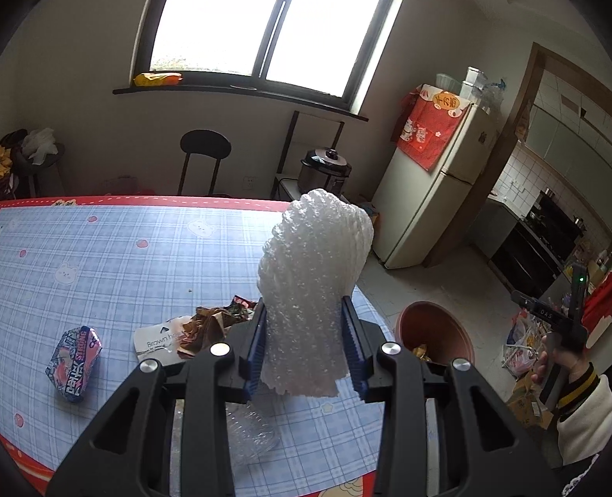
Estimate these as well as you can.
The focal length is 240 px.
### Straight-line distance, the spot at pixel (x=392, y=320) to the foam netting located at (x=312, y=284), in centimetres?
My estimate is 150.0 centimetres.

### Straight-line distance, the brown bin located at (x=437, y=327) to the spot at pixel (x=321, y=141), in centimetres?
My estimate is 132.4 centimetres.

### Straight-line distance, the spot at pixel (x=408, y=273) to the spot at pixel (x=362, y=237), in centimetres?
My estimate is 192.9 centimetres.

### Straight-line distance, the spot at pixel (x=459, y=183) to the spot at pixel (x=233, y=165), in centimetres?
My estimate is 149.0 centimetres.

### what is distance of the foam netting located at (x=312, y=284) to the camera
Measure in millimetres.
About 102 millimetres from the camera.

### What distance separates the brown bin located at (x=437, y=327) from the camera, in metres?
It's roughly 0.573 metres from the lens.

